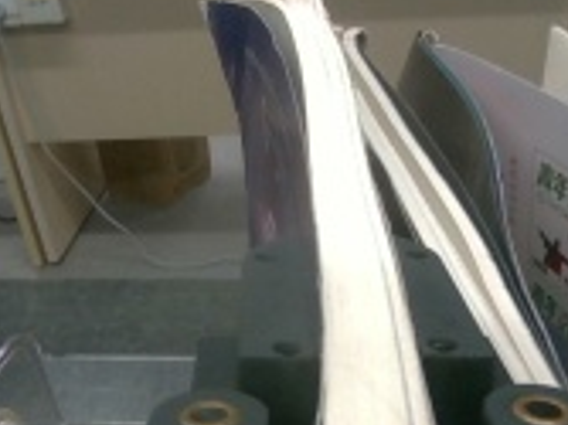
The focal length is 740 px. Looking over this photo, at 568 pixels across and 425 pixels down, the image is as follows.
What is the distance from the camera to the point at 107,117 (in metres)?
1.593

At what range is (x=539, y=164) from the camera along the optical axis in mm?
175

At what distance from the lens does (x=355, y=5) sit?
4.618 ft

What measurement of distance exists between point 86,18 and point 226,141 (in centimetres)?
90.5

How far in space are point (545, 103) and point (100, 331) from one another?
59.53 inches

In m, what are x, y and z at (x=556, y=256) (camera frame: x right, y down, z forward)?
(0.065, 0.011, 0.178)

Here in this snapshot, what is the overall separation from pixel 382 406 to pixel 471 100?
12.9 cm

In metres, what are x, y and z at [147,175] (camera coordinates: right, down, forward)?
(-0.368, -0.099, 2.001)

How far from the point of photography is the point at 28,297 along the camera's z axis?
5.576 feet

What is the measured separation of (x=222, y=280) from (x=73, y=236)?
447 millimetres

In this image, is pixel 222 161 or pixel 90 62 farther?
pixel 222 161

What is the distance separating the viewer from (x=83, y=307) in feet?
5.425

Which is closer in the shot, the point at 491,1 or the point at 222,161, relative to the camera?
the point at 491,1

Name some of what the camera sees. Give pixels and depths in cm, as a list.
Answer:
- upright book (365, 399): 7.1 cm

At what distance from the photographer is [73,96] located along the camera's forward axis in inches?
61.89

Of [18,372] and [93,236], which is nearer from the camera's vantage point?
[18,372]

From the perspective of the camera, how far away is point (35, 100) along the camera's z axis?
5.197 ft

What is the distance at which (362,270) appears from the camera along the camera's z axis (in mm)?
87
